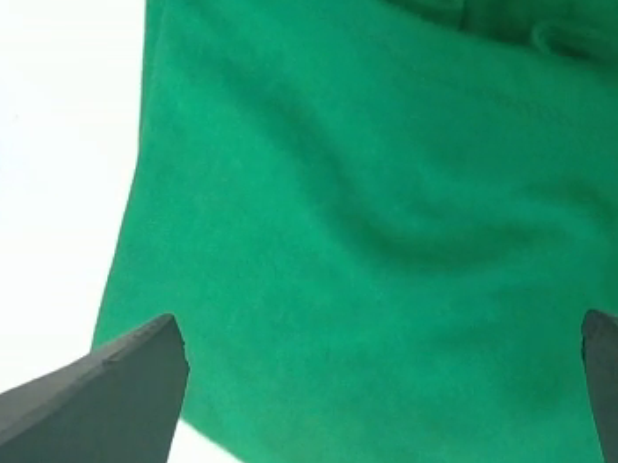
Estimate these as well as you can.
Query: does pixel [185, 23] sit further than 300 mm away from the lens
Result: No.
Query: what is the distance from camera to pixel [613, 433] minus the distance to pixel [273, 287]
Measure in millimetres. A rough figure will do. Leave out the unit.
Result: -128
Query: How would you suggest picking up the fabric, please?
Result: Pinch a raised fold gently, then lift slowly.
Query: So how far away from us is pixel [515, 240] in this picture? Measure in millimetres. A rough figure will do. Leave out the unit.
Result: 199
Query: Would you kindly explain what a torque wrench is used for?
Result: It tightens a bolt or nut to a specific, set torque.
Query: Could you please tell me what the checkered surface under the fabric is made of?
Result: The surface isn't checkered; it looks plain white, and I can't tell what it's made of.
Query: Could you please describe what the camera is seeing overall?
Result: A piece of green fabric with soft folds lies on a bright white surface and fills most of the view. Two dark grey gripper fingers reach in from the lower left and right edges.
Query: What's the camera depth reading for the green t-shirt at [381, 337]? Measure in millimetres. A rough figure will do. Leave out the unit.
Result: 231
